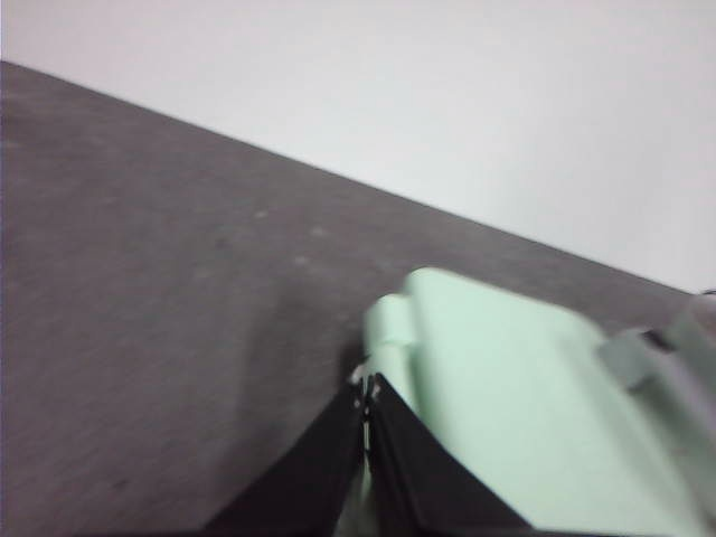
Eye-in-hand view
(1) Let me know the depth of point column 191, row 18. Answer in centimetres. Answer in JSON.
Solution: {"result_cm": 61.6}
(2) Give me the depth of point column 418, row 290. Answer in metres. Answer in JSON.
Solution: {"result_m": 0.344}
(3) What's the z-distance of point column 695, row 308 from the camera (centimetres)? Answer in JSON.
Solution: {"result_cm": 35.1}
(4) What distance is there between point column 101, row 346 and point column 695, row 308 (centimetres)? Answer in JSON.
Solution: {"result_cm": 39.1}
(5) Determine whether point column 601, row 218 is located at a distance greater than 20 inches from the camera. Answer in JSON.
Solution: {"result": true}
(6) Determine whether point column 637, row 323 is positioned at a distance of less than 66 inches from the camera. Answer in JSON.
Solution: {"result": true}
